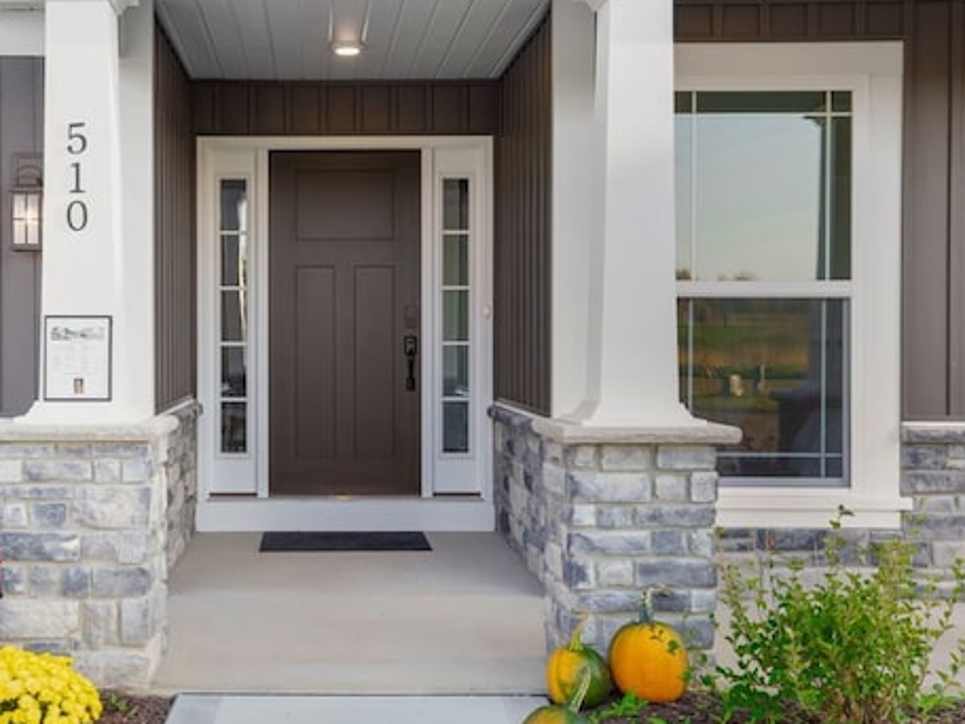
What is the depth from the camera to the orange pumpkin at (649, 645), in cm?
327.9
